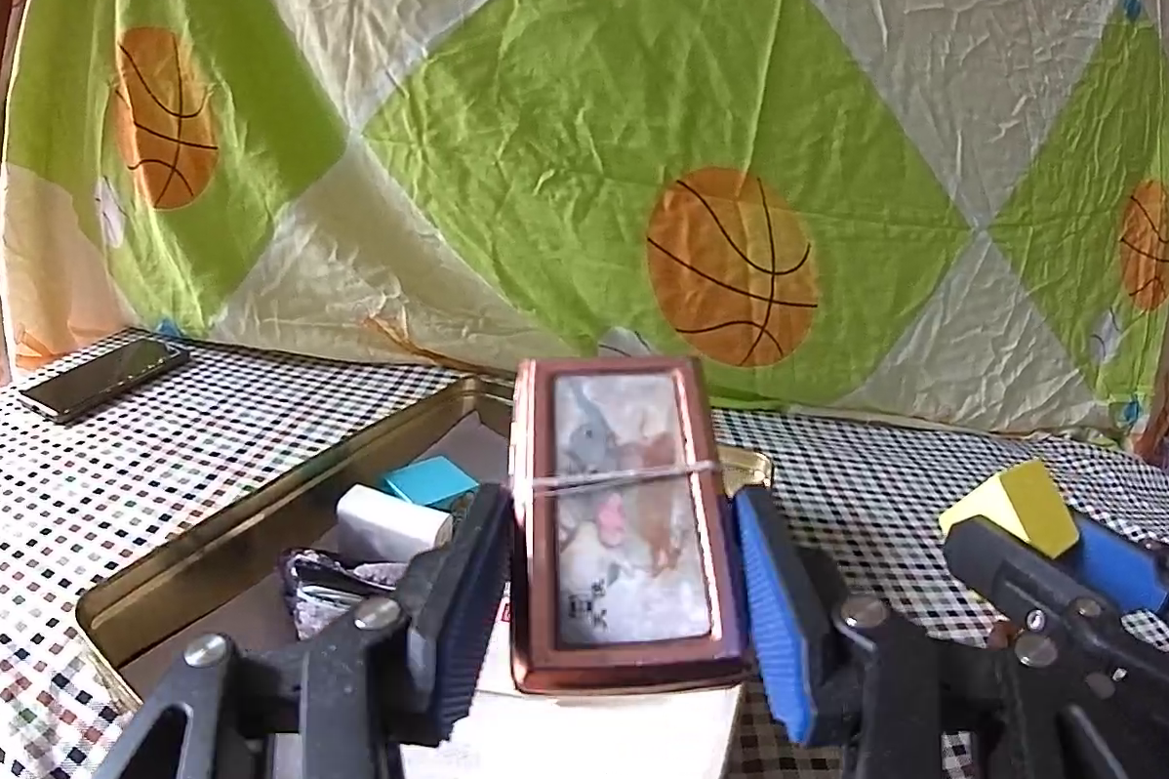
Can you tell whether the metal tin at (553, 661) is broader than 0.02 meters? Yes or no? Yes
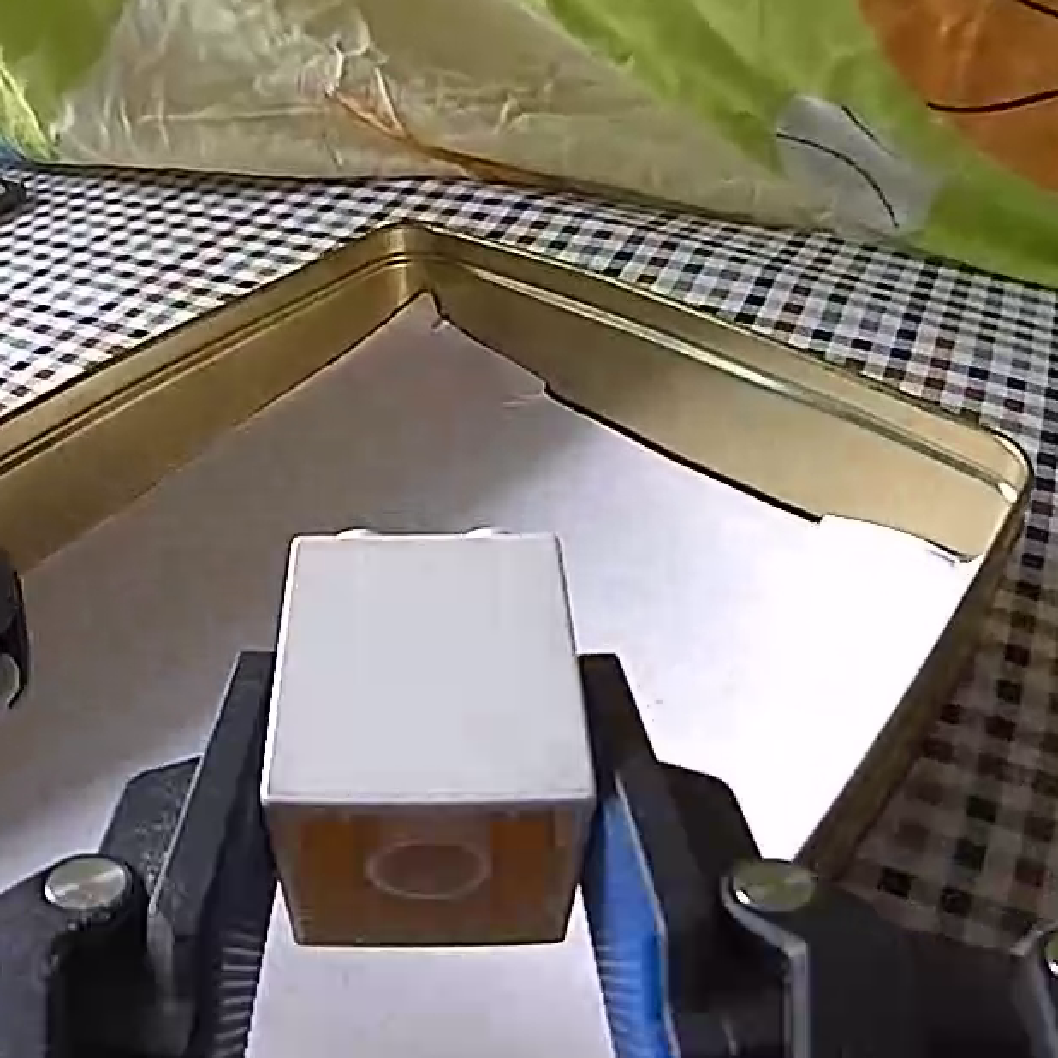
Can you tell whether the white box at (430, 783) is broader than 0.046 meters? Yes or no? No
